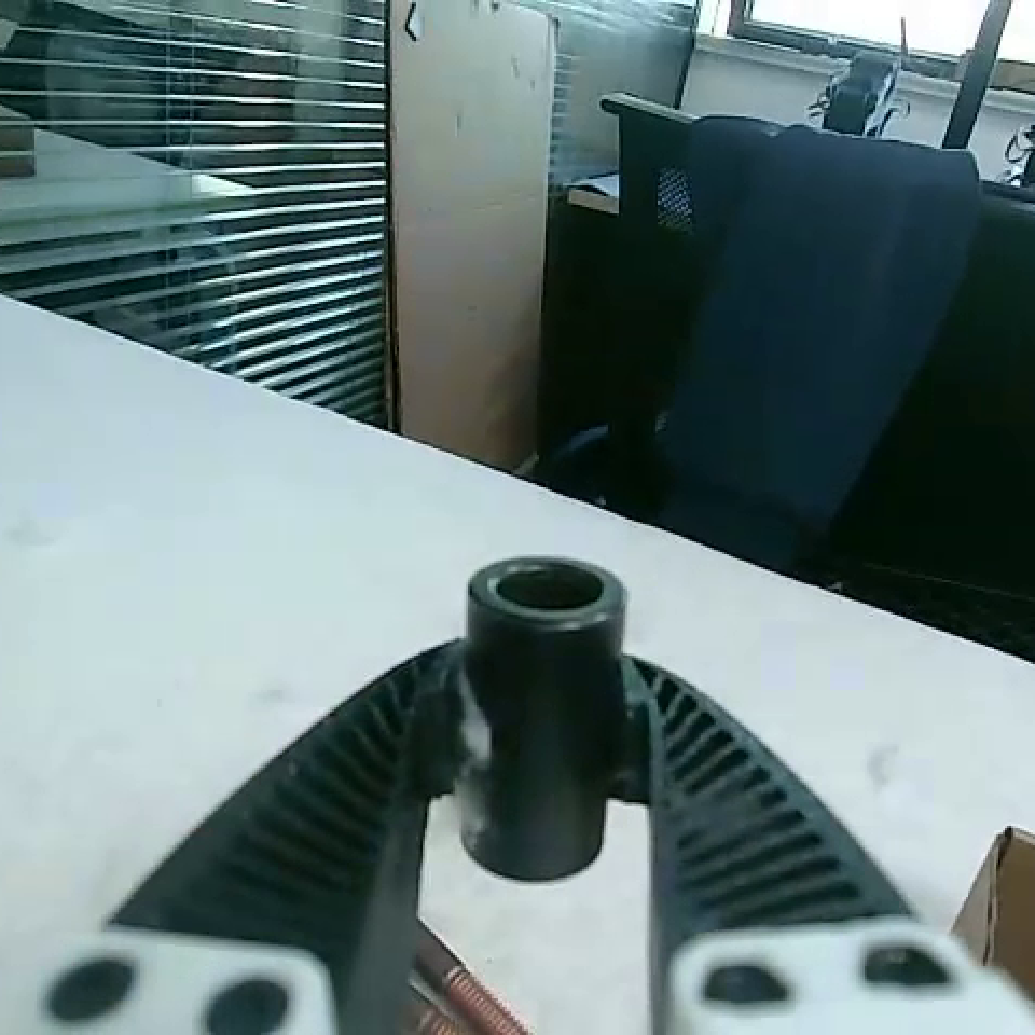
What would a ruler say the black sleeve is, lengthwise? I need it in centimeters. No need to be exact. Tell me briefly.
In the real world, the longest dimension of the black sleeve is about 4 cm.
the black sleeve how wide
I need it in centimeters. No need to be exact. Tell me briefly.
The black sleeve has a width of 2 cm.
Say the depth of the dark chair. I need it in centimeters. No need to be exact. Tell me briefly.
The range from the camera to the dark chair is 58 cm.
